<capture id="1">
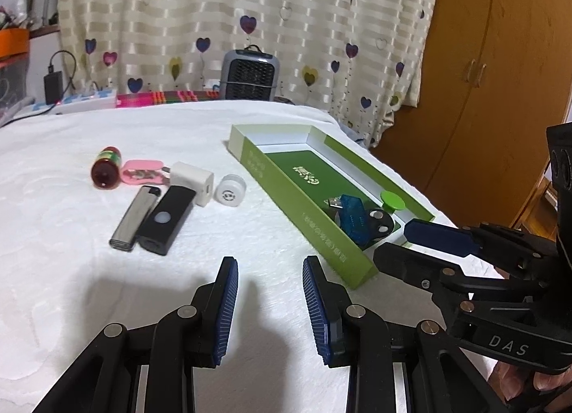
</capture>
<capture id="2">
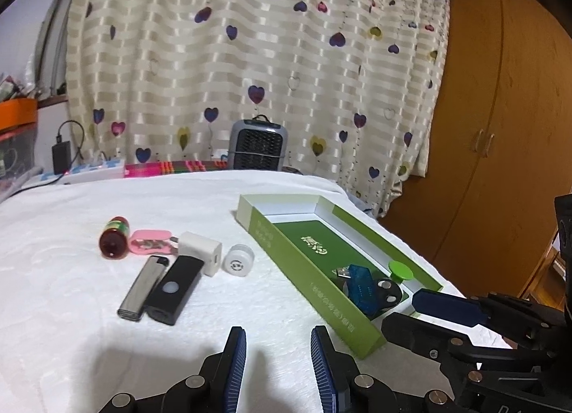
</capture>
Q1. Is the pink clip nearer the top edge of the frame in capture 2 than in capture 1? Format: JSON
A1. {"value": "no"}

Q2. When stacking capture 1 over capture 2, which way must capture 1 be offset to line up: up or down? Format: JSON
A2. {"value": "down"}

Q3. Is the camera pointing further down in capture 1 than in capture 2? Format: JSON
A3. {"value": "yes"}

